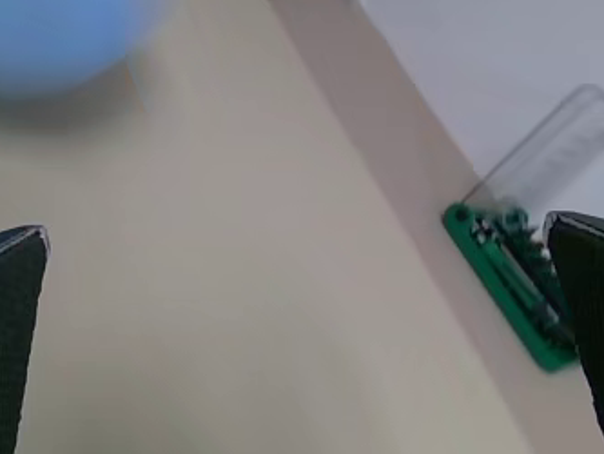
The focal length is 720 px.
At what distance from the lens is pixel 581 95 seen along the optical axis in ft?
2.186

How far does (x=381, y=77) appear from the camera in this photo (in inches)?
30.04

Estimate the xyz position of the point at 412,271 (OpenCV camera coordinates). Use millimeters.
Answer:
(79, 32, 530)

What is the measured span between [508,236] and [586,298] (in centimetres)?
54.5

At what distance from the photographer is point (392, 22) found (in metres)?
0.827

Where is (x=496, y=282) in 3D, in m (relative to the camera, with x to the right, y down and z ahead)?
(0.152, 0.043, 0.585)

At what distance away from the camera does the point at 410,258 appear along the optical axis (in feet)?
1.777

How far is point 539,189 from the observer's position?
69.7 cm

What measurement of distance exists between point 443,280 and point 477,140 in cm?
24.0

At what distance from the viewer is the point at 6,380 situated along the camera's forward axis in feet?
0.275

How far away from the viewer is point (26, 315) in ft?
0.299

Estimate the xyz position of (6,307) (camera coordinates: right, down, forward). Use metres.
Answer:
(-0.035, 0.010, 0.083)

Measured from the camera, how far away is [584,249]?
0.315ft

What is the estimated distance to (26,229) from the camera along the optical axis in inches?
3.65
